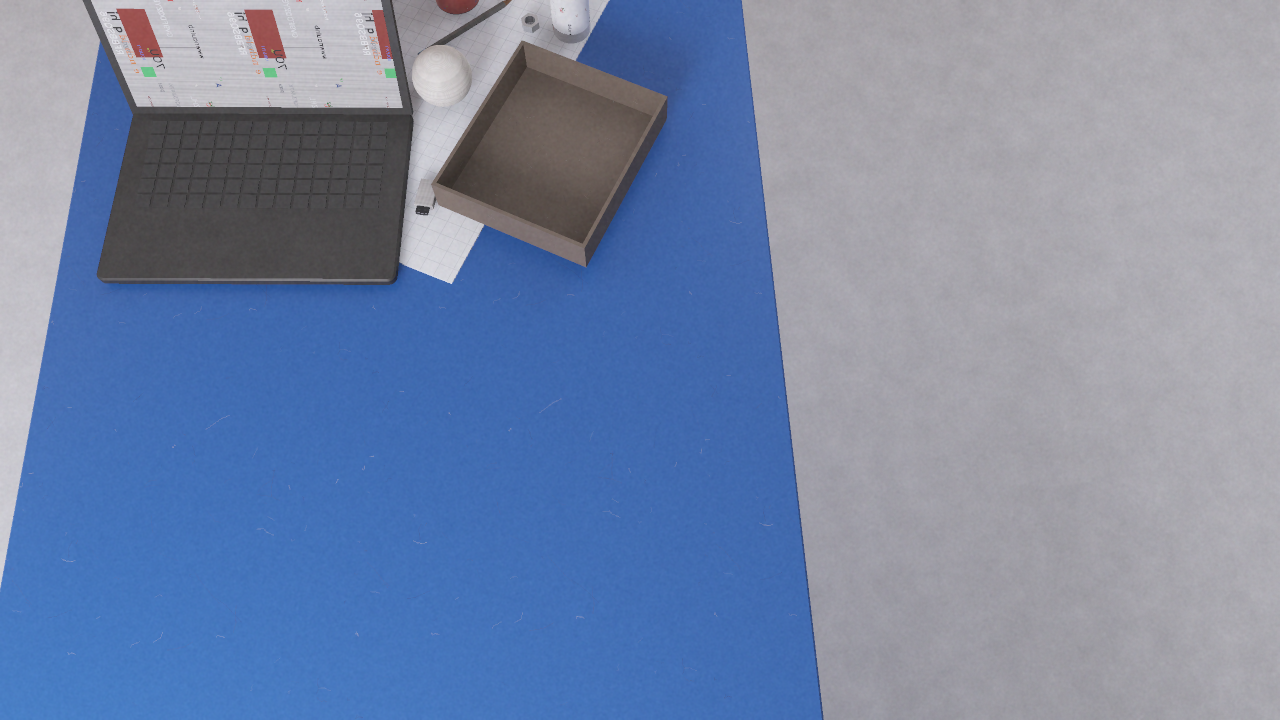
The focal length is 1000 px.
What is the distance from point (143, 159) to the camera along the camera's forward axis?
3.623 feet

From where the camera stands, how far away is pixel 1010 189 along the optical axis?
6.996ft

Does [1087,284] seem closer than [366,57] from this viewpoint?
No

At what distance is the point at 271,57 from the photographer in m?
1.073

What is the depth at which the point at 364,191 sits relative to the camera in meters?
1.090

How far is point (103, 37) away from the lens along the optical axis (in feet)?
3.467

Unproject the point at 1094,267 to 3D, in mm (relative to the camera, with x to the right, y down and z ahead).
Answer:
(937, -191, 2064)

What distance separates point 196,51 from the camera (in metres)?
1.068

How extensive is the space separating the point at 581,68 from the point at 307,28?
29.2 cm

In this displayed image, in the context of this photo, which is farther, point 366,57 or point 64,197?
point 64,197

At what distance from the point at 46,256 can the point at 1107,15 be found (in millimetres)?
2386

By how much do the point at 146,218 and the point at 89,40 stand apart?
4.940 feet

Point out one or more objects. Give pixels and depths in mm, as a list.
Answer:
- tray (551,152): 1120 mm
- laptop (257,141): 1112 mm

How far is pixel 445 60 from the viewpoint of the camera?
1.090 metres

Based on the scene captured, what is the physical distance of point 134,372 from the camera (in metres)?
1.026

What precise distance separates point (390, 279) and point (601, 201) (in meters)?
0.242

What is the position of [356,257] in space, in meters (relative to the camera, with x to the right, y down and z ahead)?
(-0.300, -0.109, 1.060)

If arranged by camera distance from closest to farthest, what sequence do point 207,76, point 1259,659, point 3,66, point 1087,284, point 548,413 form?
point 548,413, point 207,76, point 1259,659, point 1087,284, point 3,66
